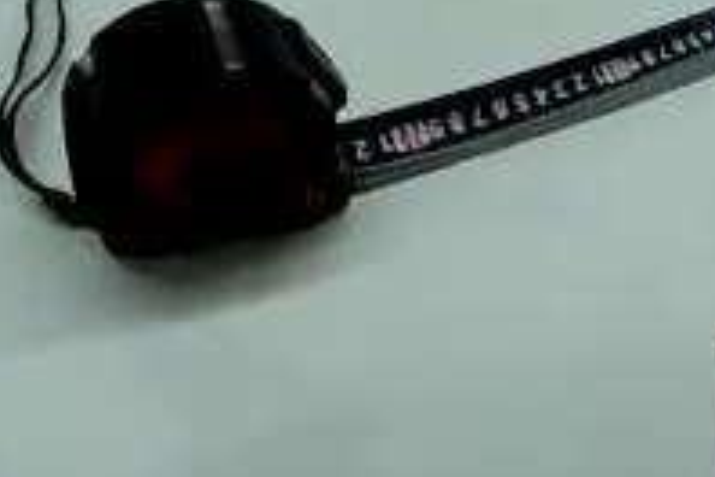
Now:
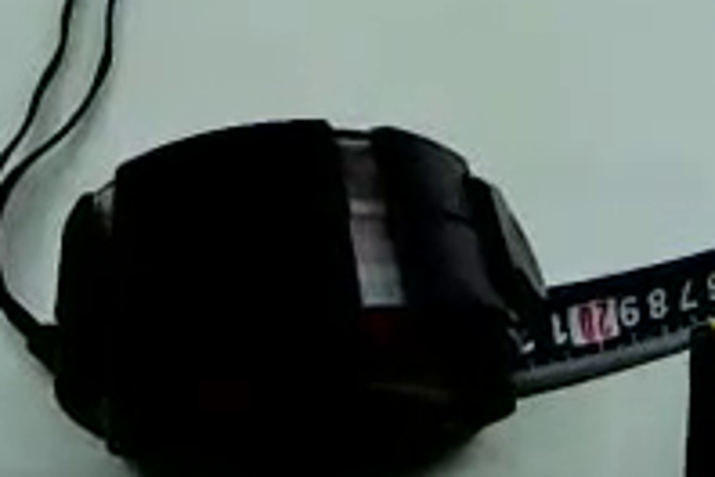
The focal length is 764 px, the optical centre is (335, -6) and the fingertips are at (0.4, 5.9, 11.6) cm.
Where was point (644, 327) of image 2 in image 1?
[449, 138]
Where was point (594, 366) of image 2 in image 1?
[415, 164]
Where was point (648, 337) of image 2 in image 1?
[452, 144]
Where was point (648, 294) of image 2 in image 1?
[447, 117]
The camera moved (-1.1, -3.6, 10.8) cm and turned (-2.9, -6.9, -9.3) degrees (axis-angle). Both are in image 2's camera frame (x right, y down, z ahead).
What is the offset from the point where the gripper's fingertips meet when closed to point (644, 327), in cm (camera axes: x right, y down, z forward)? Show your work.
Same point in image 1: (449, 138)
Lens distortion: too large to triangulate
Depth ≈ 16.9 cm
Right of the camera ≈ 7.8 cm
Down from the camera ≈ 8.4 cm
Offset = (right, down, depth) − fingertips = (7.8, 8.4, 16.9) − (0.4, 5.9, 11.6) = (7.4, 2.5, 5.3) cm
Is that point where the fingertips would close? no
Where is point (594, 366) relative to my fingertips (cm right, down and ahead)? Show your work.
Same point in image 1: (415, 164)
Lens distortion: too large to triangulate
Depth ≈ 16.6 cm
Right of the camera ≈ 6.4 cm
Down from the camera ≈ 9.3 cm
Offset = (right, down, depth) − fingertips = (6.4, 9.3, 16.6) − (0.4, 5.9, 11.6) = (6.0, 3.4, 5.0) cm
Is that point where the fingertips would close? no
